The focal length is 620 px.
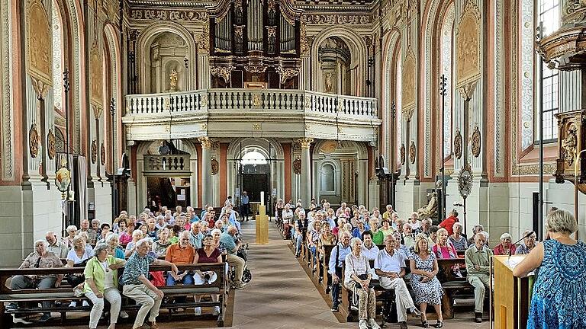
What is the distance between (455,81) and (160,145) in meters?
14.8

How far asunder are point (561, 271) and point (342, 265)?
5.44 meters

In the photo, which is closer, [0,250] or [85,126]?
[0,250]

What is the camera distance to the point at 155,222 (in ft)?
48.1

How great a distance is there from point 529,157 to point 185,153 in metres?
16.2

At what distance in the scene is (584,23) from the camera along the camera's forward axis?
7.46m

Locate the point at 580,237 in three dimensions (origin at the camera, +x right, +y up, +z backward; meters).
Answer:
(4.53, -1.16, -9.76)

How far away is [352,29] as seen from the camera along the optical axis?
25.7 meters

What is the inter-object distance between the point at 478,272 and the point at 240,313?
12.5ft

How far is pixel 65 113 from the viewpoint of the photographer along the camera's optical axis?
16.3 meters

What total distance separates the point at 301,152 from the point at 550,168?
13391 mm

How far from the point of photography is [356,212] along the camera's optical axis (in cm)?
1659

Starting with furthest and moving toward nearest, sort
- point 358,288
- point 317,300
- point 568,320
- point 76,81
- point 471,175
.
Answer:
1. point 76,81
2. point 471,175
3. point 317,300
4. point 358,288
5. point 568,320

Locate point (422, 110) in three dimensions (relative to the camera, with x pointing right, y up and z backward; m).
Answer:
(4.10, 1.73, -19.59)

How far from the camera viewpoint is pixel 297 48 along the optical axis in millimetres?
23875

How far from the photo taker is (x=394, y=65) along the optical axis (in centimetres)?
2361

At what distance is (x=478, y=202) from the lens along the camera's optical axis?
14.1 meters

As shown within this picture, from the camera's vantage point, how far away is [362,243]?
9.59 meters

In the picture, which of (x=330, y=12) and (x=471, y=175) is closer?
(x=471, y=175)

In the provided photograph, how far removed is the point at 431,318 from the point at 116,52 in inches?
701

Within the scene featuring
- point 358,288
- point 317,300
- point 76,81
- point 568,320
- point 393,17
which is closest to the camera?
point 568,320

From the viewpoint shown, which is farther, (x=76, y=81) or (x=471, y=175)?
(x=76, y=81)

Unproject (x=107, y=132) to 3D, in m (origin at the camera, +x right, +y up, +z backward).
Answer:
(-6.57, 1.15, -21.88)
